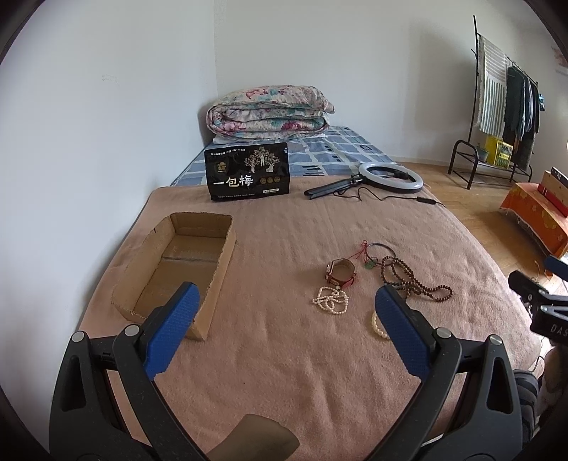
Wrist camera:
In this photo, of the clothes rack at 468,157 and the black snack bag at 239,172, the one closer to the camera is the black snack bag.
To fit around the black snack bag at 239,172, the fingers should spread 14.9 centimetres.
Taking depth into account, the red-strapped watch at 344,277 and the black snack bag at 239,172 are 39.4 centimetres apart.
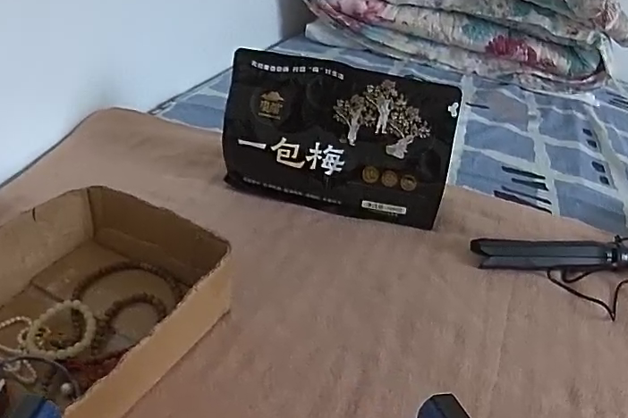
In this photo, of the cardboard box at 24,267 and the black snack bag at 327,134, the one closer to the camera is the cardboard box.
Taking depth into account, the black snack bag at 327,134 and the cardboard box at 24,267 are 31.8 centimetres apart.
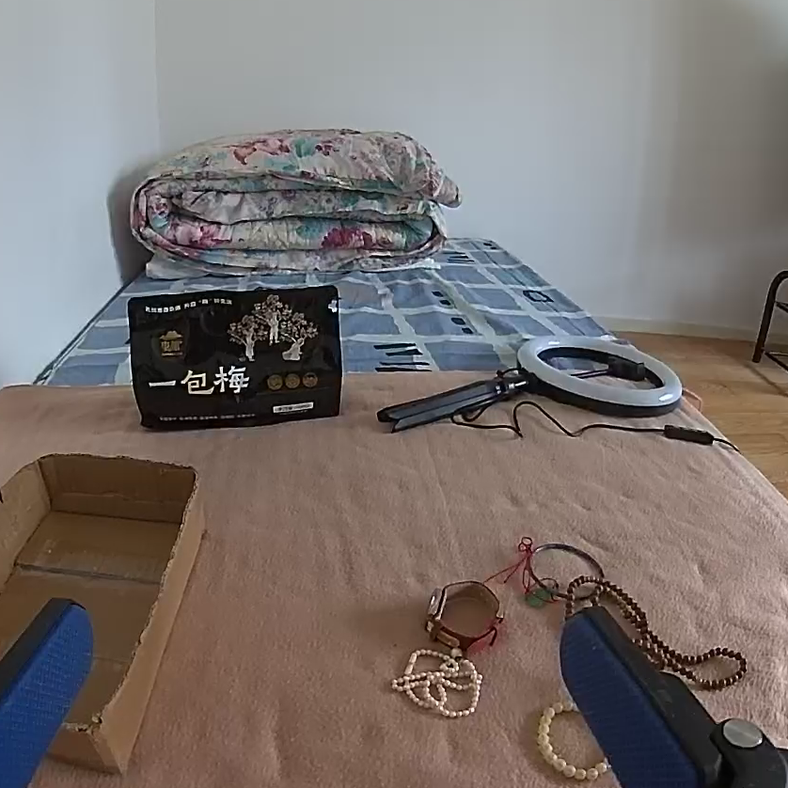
In this photo, of the black snack bag at 212,357 and the cardboard box at 107,535, the one closer to the camera is the cardboard box.
Taking depth into account, the black snack bag at 212,357 and the cardboard box at 107,535 are 23.8 centimetres apart.
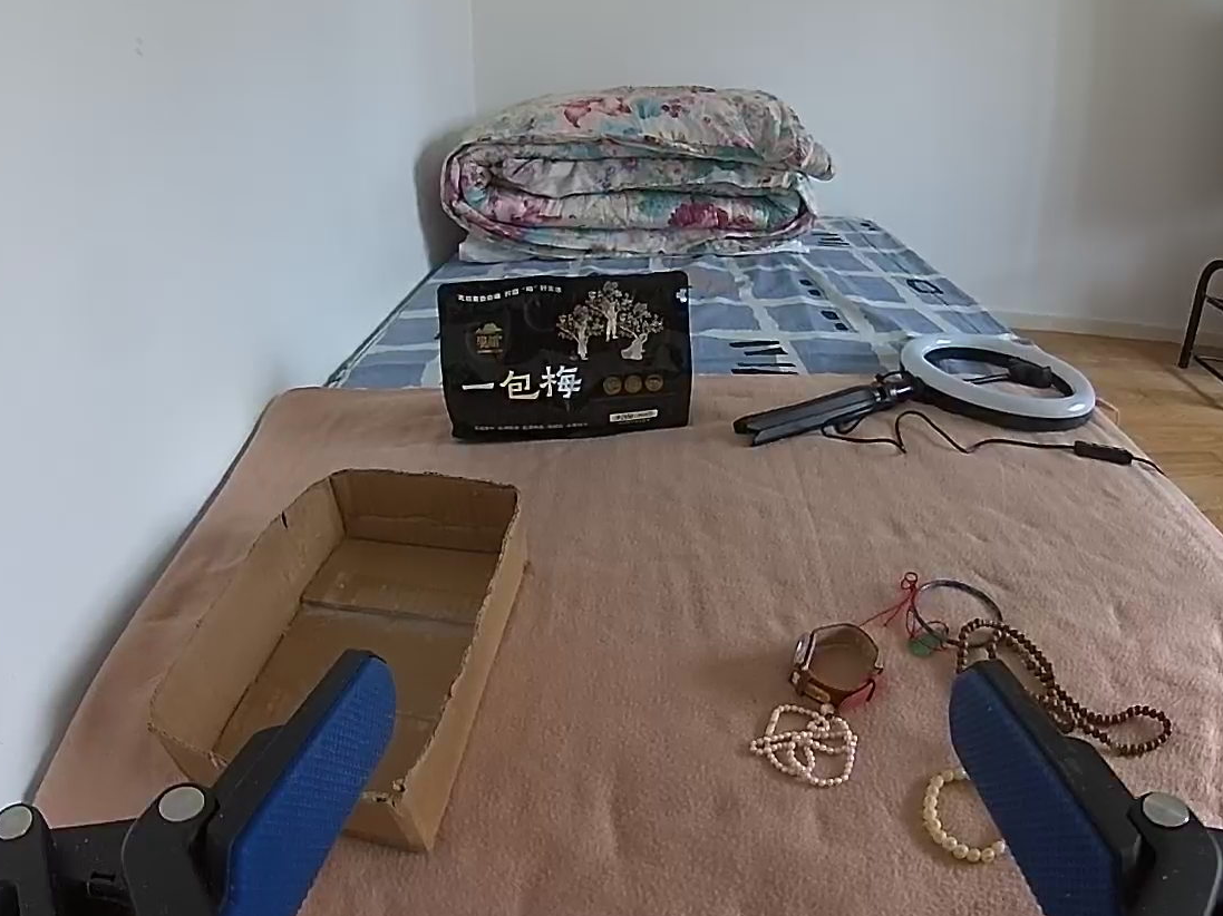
In this photo, of the black snack bag at 536,354 and the cardboard box at 399,565, the one closer to the camera is the cardboard box.
Taking depth into account, the black snack bag at 536,354 and the cardboard box at 399,565 are 24.0 centimetres apart.
